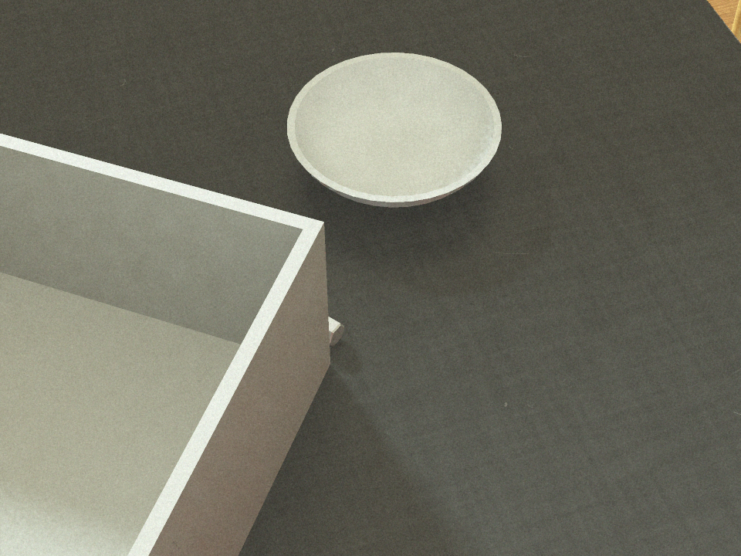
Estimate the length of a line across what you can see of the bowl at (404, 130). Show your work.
Physical span ≈ 8.4 cm
Edge pixels: (287, 130), (501, 130)
Span in the image = 501 − 287 = 214 px
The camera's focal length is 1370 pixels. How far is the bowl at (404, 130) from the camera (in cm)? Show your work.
Depth = focal length × physical span ÷ span in the image = 1370 × 8.4 ÷ 214 = 53.8 cm
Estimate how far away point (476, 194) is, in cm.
54.2
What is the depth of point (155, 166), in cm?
55.3
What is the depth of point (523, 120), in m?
0.569
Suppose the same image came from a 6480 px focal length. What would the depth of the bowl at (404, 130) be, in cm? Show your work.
Depth = focal length × physical span ÷ span in the image = 6480 × 8.4 ÷ 214 = 254.4 cm
